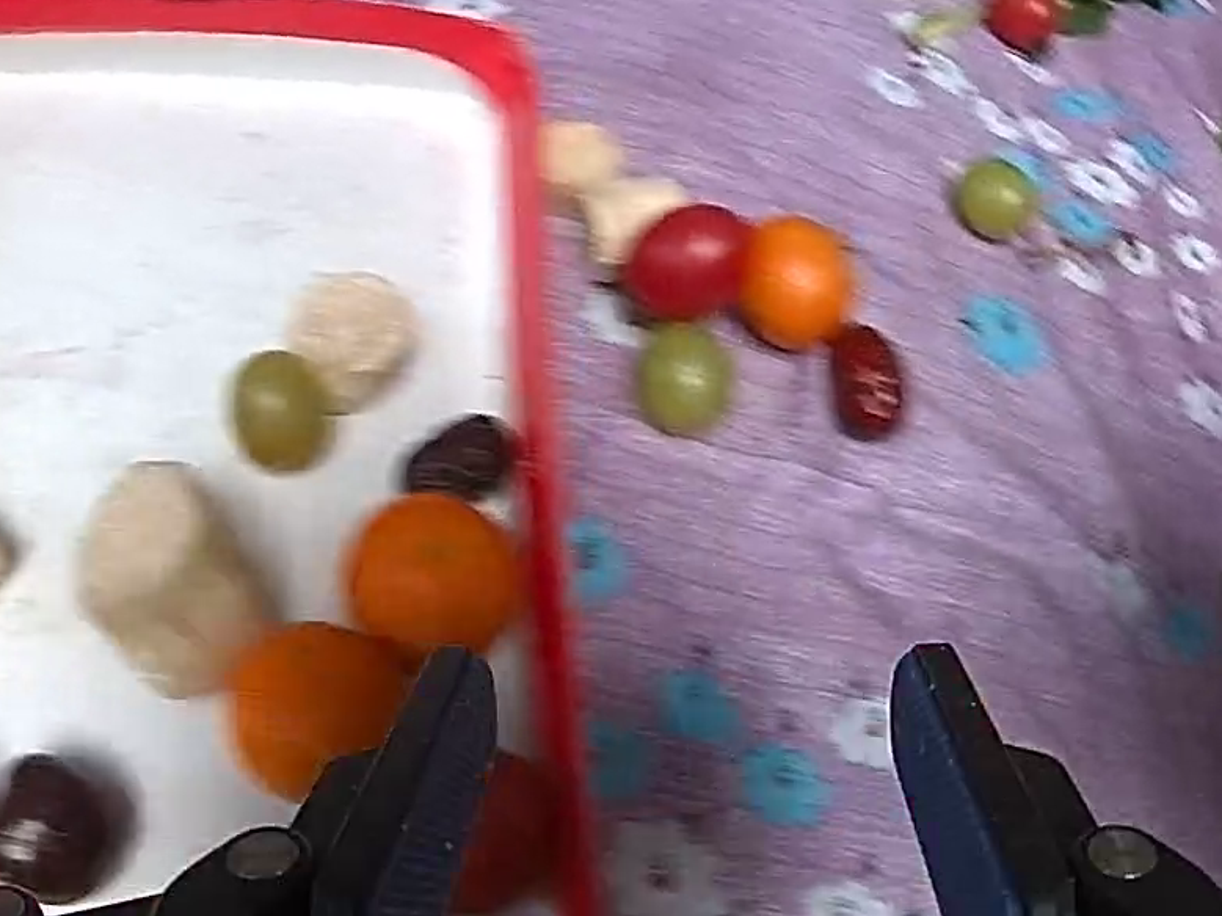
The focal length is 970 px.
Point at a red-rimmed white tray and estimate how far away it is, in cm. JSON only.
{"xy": [537, 333], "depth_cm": 21.9}
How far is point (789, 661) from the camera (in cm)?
22.2
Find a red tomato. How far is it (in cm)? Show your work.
Position in the image: (686, 259)
Edge pixels: (667, 319), (697, 202)
Apparent size = √((697 - 667)² + (319 - 202)²) = 121 px
Physical size ≈ 3.0 cm
Depth = focal length × physical size / apparent size = 970 × 3.0 / 121 = 24.0 cm
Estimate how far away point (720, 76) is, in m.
0.322
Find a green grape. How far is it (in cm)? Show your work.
Position in the image: (686, 377)
Edge pixels: (684, 323), (684, 438)
Apparent size = 438 - 323 = 115 px
Physical size ≈ 2.8 cm
Depth = focal length × physical size / apparent size = 970 × 2.8 / 115 = 23.6 cm
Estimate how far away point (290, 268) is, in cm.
23.2
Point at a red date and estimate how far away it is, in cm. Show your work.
Position in the image: (869, 380)
Edge pixels: (863, 324), (871, 441)
Apparent size = √((871 - 863)² + (441 - 324)²) = 117 px
Physical size ≈ 3.2 cm
Depth = focal length × physical size / apparent size = 970 × 3.2 / 117 = 26.5 cm
